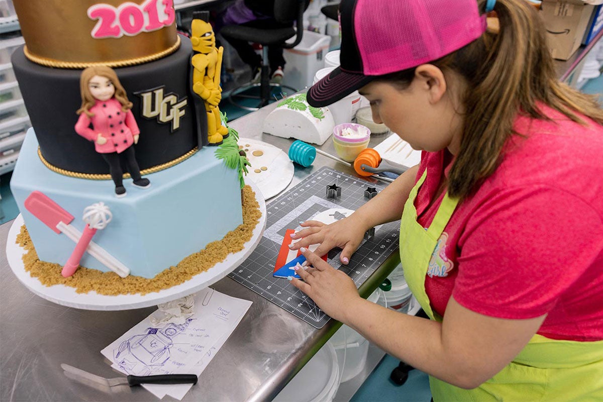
larger camera distance the cutting mat with grid or the knight mascot figurine at [207, 75] = cutting mat with grid
the cutting mat with grid est. width (inches) = 11
sensor-to-white cake stand at [129, 299] distance (inches) = 41
the black-handled knife depth from viewpoint (inches) = 42
